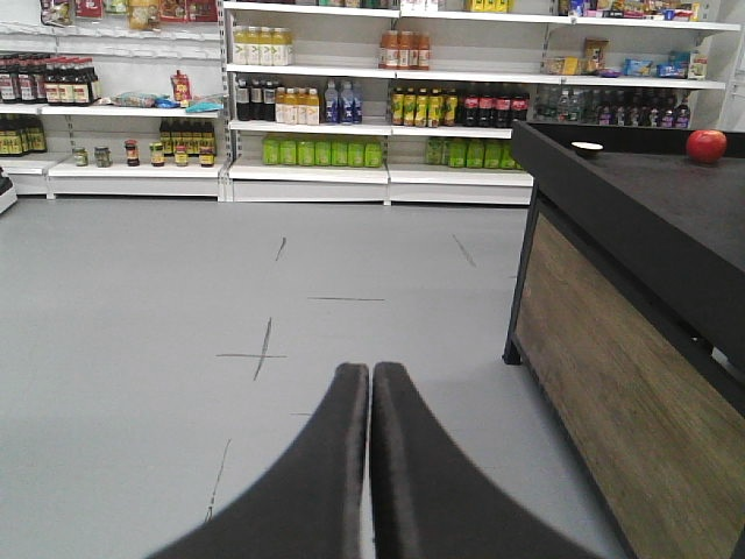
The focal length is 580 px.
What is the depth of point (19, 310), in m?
2.104
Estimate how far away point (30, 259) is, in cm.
250.7
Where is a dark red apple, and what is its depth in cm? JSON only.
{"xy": [707, 144], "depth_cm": 131.1}
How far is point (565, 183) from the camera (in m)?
1.280
